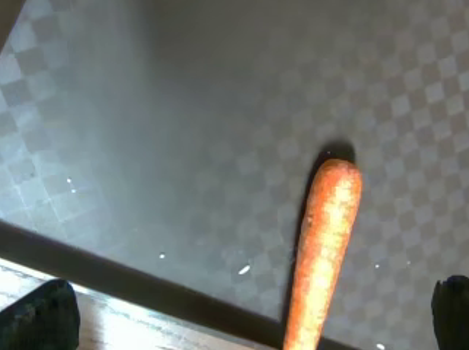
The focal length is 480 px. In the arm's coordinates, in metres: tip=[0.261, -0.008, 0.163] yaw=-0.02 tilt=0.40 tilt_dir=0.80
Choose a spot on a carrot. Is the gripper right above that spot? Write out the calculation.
Carrot: pixel (333, 199)
Going straight down, the gripper lands at: (168, 144)
Error right in the image ≈ 0.088 m
Error up in the image ≈ -0.029 m
Image right, in the arm's axes = (cos(yaw), sin(yaw)) = (cos(-0.02), sin(-0.02)) = (1.000, -0.020)
Image up, in the arm's axes = (-sin(yaw), cos(yaw)) = (0.020, 1.000)
Move = error right × image right + error up × image up = 0.088 × (1.000, -0.020) + (-0.029) × (0.020, 1.000) = (0.087, -0.031) m
Target = tip + move = (0.261, -0.008) + (0.087, -0.031) = (0.348, -0.039) m
Length of the move = √(0.087² + (-0.031)²) = 0.092 m
Lined up (within 0.02 m)? 0.092 ≥ 0.02, so no
